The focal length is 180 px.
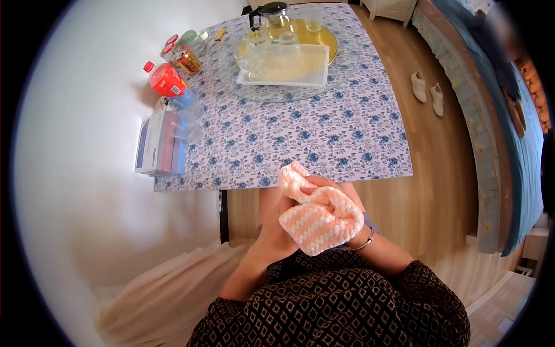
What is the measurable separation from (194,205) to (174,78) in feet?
1.87

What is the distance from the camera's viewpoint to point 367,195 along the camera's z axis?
3.042 ft

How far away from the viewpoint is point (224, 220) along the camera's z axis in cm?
102.4

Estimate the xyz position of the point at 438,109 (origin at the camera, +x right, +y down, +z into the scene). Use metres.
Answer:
(1.155, -0.489, 0.891)

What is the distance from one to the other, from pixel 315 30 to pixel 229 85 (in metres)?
0.35

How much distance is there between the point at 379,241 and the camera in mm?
263

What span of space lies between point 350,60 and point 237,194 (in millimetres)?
926

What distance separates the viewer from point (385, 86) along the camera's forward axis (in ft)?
1.37

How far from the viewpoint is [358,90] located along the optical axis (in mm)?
428

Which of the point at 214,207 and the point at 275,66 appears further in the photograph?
the point at 214,207

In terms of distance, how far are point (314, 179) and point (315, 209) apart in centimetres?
6.2

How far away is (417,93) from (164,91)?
4.876 ft

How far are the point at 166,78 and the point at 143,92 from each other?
0.546ft

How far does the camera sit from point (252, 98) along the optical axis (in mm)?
470

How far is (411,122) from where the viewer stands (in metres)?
0.96

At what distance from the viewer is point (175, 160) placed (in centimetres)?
47.5

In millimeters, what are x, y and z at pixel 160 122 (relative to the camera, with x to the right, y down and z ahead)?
(-376, -157, 420)

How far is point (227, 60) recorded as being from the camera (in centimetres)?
51.7

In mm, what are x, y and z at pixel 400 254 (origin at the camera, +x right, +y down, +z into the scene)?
(210, 147, 251)

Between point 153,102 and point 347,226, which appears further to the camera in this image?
point 153,102

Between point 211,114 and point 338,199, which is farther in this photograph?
point 211,114

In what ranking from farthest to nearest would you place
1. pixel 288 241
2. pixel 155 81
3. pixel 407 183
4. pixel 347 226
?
pixel 407 183 > pixel 155 81 > pixel 288 241 > pixel 347 226

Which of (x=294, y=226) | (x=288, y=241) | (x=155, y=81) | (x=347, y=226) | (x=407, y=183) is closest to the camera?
(x=347, y=226)
